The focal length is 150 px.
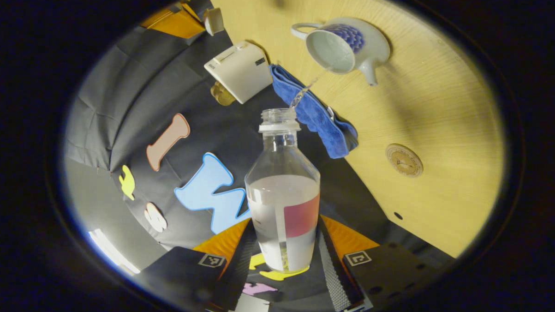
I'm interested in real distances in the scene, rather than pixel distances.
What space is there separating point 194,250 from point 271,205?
6.8cm

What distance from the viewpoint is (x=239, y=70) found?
35.8cm

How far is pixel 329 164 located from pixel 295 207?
1.529 ft

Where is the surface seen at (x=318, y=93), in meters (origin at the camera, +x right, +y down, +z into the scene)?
(0.105, -0.182, 0.340)

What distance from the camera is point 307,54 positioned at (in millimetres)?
231

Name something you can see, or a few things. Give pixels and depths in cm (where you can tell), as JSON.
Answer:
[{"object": "round wooden coaster", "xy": [404, 160], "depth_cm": 22.6}, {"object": "water bottle", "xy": [284, 203]}, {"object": "wooden table", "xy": [438, 111]}, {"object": "white toaster", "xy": [240, 72], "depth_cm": 36.6}, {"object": "folded blue towel", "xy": [316, 111], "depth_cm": 37.0}, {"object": "teapot", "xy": [343, 46]}]

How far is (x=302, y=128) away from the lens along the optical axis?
0.530 meters

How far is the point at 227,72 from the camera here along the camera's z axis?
34.6 centimetres

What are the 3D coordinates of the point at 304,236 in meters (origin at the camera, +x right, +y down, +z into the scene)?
(0.022, 0.075, 0.103)

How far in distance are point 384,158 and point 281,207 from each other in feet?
1.095

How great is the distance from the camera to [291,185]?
0.095 metres

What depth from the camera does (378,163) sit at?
0.336 meters

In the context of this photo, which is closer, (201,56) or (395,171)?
(395,171)

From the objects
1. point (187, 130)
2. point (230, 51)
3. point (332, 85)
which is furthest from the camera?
point (187, 130)

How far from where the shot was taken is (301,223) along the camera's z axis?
9.8 cm

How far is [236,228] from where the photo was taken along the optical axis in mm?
114

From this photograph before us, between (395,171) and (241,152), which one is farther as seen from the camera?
(241,152)

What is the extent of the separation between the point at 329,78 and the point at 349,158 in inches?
13.59
